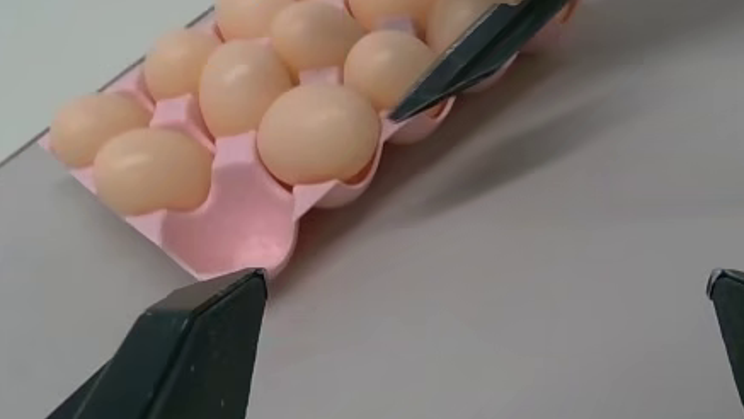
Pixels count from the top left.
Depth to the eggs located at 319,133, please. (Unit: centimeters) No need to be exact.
26 cm

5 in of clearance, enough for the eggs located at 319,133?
yes

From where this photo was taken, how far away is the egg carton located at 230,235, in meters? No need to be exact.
0.26 m

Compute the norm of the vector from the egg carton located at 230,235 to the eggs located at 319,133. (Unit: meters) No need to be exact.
0.05 m

